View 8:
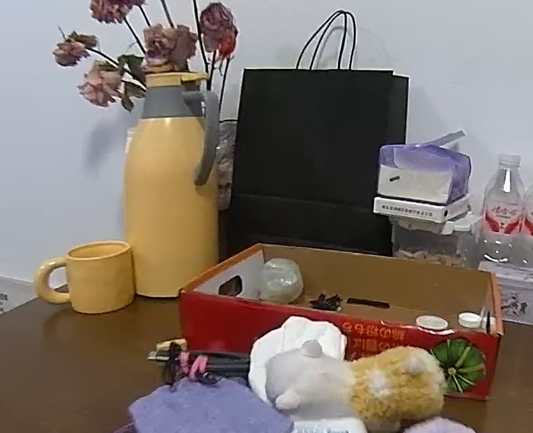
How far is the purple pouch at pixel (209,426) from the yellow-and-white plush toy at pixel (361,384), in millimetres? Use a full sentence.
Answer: The distance separating the purple pouch at pixel (209,426) and the yellow-and-white plush toy at pixel (361,384) is roughly 117 millimetres.
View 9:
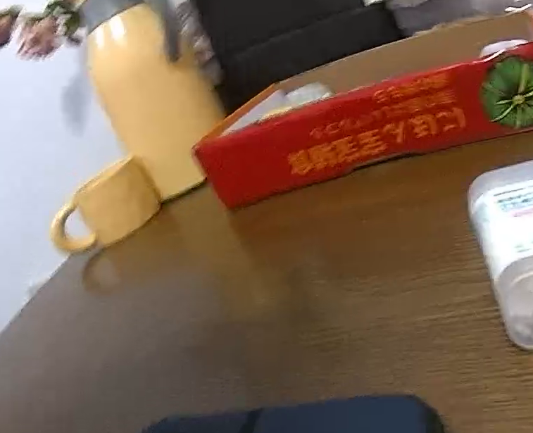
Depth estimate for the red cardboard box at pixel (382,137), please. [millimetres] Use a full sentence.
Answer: The distance between the lens and the red cardboard box at pixel (382,137) is 417 millimetres.
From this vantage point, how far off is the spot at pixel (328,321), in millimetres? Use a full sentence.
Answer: From where the picture was taken, the spot at pixel (328,321) is about 267 millimetres away.
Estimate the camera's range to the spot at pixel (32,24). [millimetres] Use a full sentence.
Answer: The image puts the spot at pixel (32,24) at a depth of 704 millimetres.
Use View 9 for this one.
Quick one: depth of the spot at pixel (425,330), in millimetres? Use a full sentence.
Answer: From the look of it, the spot at pixel (425,330) is 224 millimetres from the camera.
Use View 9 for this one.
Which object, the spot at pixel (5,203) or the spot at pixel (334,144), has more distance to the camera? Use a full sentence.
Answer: Between the spot at pixel (334,144) and the spot at pixel (5,203), the one that lies farther from the camera is the spot at pixel (5,203).
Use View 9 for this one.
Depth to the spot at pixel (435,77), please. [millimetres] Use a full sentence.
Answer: Seen from the camera, the spot at pixel (435,77) lies at a depth of 376 millimetres.
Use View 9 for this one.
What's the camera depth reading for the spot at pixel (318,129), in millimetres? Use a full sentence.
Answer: The spot at pixel (318,129) has a depth from the camera of 433 millimetres.
